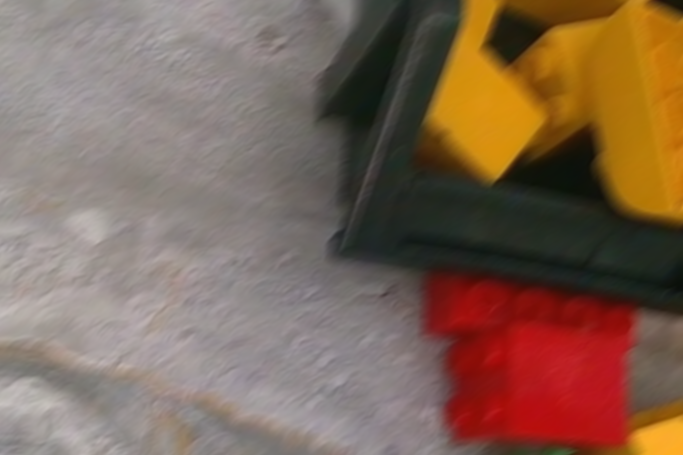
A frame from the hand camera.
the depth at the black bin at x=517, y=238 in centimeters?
In this image, the depth of the black bin at x=517, y=238 is roughly 19.8 cm.
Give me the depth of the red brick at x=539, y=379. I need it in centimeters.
The range from the camera to the red brick at x=539, y=379 is 20.1 cm.
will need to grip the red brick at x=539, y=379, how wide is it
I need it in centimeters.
The red brick at x=539, y=379 is approximately 3.2 cm in width.
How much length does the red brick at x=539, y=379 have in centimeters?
A ruler laid along the red brick at x=539, y=379 would read about 4.8 cm.
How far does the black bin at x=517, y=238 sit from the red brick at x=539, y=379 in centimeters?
The distance separating the red brick at x=539, y=379 and the black bin at x=517, y=238 is roughly 3.9 cm.
